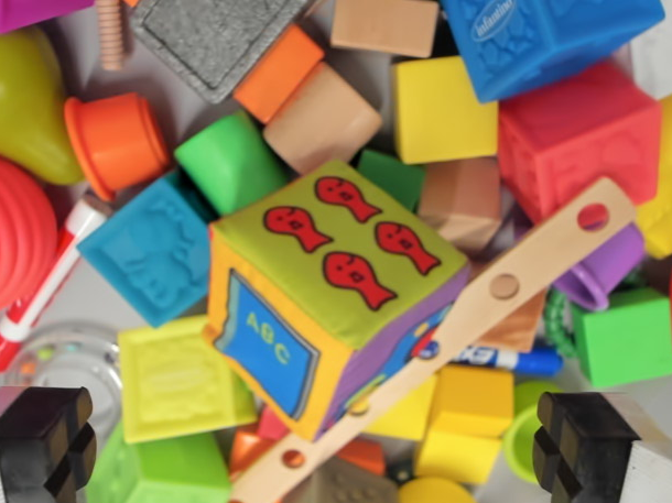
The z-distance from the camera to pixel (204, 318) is 11.0 in.
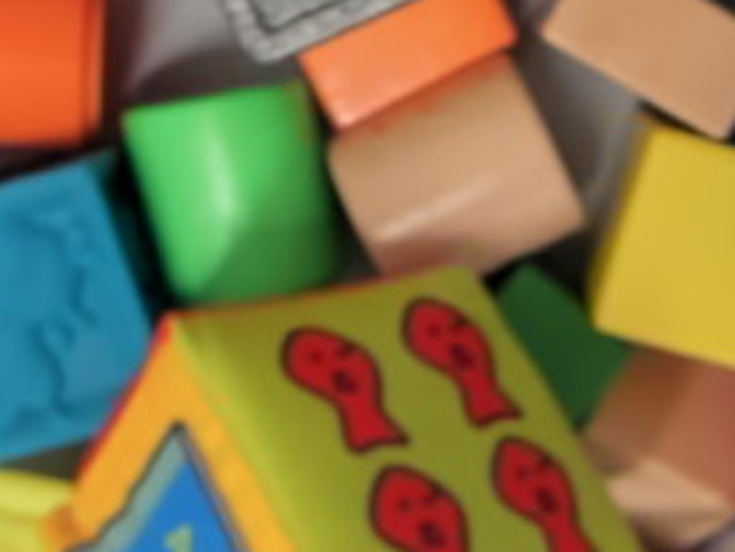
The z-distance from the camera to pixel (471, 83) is 12.3 in.
